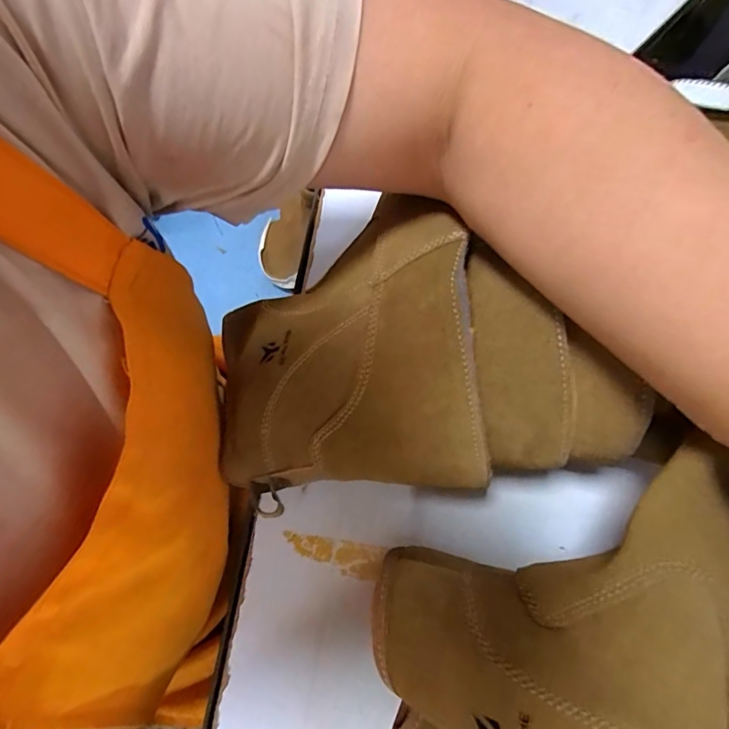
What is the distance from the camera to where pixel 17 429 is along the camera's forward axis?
0.579ft

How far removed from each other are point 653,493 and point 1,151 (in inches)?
10.67

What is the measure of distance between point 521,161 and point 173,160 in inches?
5.27

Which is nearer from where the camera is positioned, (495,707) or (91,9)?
(91,9)

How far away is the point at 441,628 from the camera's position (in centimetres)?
19.1

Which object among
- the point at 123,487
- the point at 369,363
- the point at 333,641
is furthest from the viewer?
the point at 333,641

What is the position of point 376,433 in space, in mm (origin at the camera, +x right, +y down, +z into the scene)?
(6, 34, 224)

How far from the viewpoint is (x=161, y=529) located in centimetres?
20.9

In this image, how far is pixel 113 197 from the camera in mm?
190

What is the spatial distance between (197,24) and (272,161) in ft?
0.162

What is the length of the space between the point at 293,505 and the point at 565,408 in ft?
0.595

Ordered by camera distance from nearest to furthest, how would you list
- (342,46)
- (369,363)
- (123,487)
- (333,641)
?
(342,46), (123,487), (369,363), (333,641)

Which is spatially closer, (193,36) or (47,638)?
(193,36)

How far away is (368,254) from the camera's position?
25.1 cm

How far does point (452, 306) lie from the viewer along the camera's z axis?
20.1 cm

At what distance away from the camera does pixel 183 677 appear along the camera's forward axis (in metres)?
0.395

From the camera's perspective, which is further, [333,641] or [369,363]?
[333,641]

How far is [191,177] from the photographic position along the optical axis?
0.193 m

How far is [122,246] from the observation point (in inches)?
8.02

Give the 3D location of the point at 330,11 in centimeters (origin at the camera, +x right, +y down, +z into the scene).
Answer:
(-1.2, -12.6, 16.2)

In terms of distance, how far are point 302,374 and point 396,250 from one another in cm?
8.0

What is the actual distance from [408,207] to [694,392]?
15.9cm

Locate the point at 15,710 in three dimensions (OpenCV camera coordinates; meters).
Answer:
(-0.134, 0.133, 0.174)
